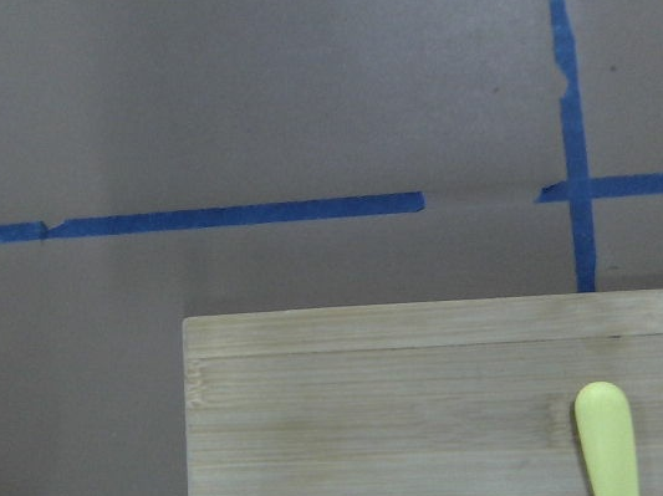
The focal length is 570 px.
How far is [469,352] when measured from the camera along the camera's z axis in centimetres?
24.8

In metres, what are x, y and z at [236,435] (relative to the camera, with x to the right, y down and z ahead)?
(-0.042, 0.083, 0.252)

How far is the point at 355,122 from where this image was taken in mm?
278

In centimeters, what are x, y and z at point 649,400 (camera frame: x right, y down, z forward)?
(13.3, 6.4, 23.9)

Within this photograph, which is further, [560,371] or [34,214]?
[34,214]

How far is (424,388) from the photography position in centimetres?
24.8

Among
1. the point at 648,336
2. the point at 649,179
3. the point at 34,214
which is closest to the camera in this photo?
the point at 648,336

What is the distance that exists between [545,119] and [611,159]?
0.115ft

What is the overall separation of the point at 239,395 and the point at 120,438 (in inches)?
2.67

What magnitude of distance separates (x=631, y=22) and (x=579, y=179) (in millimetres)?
79

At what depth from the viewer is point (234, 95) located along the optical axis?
0.284 meters

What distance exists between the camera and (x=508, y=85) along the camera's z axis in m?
0.274

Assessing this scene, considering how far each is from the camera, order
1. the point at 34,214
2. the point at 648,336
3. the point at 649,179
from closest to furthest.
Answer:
1. the point at 648,336
2. the point at 649,179
3. the point at 34,214

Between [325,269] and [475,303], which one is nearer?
[475,303]

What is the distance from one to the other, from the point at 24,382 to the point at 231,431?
0.109 meters

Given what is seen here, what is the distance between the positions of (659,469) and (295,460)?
151 mm

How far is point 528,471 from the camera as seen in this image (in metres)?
0.241

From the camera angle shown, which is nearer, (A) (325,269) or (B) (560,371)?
(B) (560,371)

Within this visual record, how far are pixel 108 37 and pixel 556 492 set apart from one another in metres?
0.297

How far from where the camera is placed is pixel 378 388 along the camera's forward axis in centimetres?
25.0

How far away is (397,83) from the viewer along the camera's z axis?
27.8 centimetres

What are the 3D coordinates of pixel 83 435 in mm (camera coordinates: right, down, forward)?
(-118, 90, 274)

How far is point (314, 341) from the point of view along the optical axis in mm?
254
